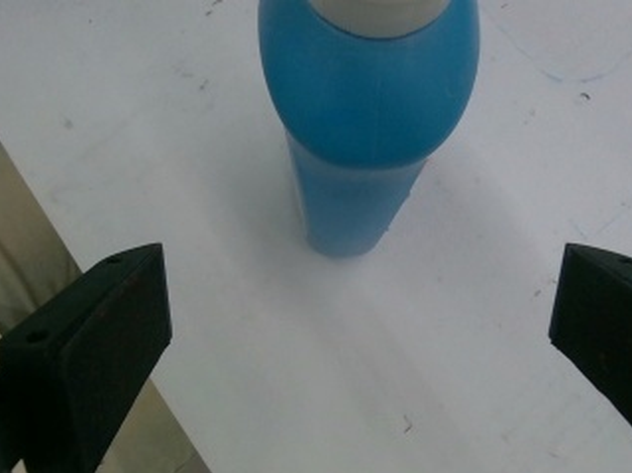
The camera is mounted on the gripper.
<question>Please determine whether pixel (537,388) is closer to the camera than pixel (496,56). Reply YES or NO.</question>
<answer>YES</answer>
<question>How distant is pixel (537,388) from pixel (401,32)? Measure in inches.</question>
<answer>9.0 inches</answer>
<question>From where this photo was taken, how far away is pixel (379,214)? Measure in inches.</question>
<answer>6.1 inches</answer>
<question>I'd like the distance from the camera to pixel (401,32). Measure in inches.</question>
<answer>3.1 inches</answer>
<question>Work out how far pixel (476,349) is from the camera's viewpoint. Measure in inches.</question>
<answer>9.5 inches</answer>
